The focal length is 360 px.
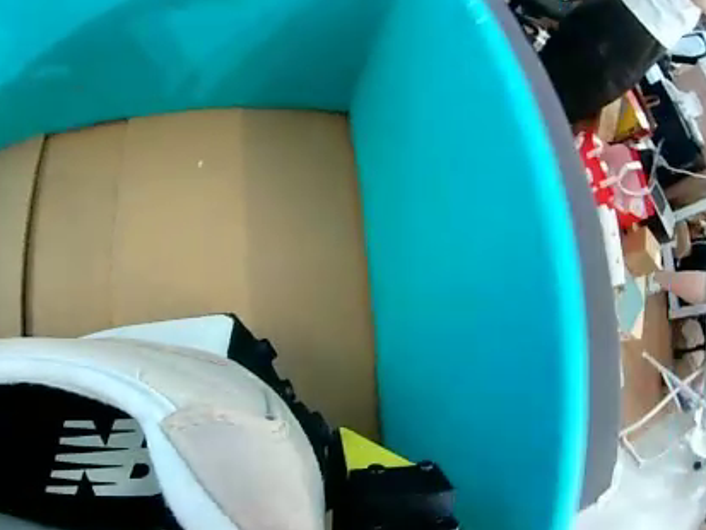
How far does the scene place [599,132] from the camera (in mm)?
1111

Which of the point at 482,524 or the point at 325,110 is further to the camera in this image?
the point at 325,110

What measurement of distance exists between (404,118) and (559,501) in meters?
0.15

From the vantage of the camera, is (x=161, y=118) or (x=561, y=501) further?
(x=161, y=118)

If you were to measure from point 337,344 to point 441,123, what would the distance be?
0.411ft

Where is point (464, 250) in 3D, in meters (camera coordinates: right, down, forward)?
(0.036, -0.005, 0.113)

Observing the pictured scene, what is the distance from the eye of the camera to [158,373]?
0.229 feet

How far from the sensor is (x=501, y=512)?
0.08 m

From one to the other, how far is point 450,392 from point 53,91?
0.839ft

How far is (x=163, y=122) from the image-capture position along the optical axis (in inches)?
7.64

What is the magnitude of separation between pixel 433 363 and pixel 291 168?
0.14 metres

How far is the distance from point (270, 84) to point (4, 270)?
0.21m

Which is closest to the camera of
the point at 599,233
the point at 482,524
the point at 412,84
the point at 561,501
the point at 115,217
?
the point at 561,501

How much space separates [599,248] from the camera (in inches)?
10.75

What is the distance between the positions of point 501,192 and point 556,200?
0.059ft

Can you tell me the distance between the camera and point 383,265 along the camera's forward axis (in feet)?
0.61

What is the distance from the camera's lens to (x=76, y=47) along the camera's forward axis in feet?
0.39

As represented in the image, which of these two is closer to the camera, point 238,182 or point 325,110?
point 238,182

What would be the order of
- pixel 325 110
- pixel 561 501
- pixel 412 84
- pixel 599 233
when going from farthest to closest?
pixel 599 233 > pixel 325 110 > pixel 412 84 > pixel 561 501

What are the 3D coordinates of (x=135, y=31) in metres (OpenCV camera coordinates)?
(-0.101, -0.119, 0.127)

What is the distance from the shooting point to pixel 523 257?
0.279ft

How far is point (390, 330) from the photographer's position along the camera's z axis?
0.584ft

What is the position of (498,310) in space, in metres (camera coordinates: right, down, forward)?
(0.041, 0.012, 0.096)
